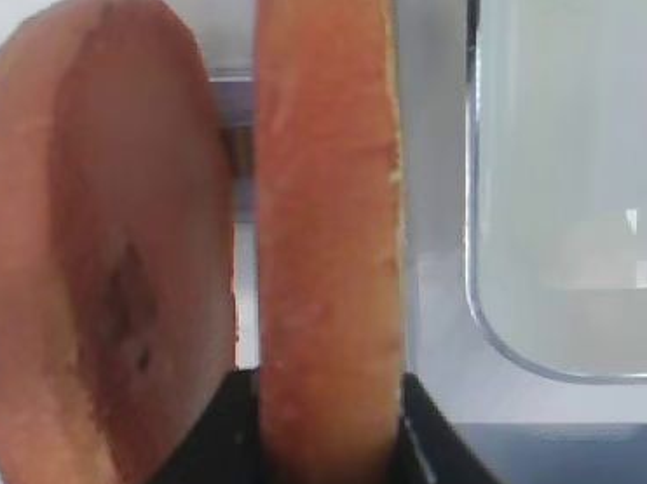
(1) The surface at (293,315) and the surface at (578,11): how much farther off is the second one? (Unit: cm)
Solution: ~9.0cm
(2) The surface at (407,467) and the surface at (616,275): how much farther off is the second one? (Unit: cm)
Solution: ~12.2cm
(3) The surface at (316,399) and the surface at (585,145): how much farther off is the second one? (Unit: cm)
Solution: ~10.5cm
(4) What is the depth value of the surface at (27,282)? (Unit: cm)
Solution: ~11.2cm
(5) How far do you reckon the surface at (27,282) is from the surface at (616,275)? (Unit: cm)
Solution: ~15.2cm
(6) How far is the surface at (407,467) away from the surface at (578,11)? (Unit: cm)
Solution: ~12.4cm
